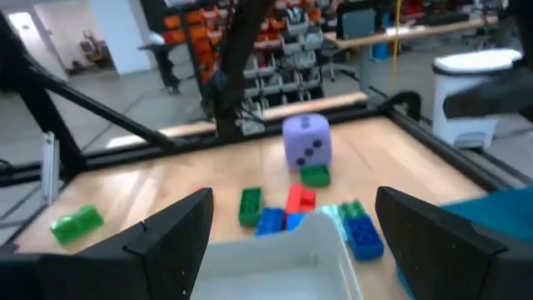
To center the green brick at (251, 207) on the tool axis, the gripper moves 1.4in to the left and 6.2in down.
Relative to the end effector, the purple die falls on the right.
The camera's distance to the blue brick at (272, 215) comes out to 14.2in.
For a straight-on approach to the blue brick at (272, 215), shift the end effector 0.2in to the left and 6.0in down.
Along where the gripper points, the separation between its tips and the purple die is 13.5in.
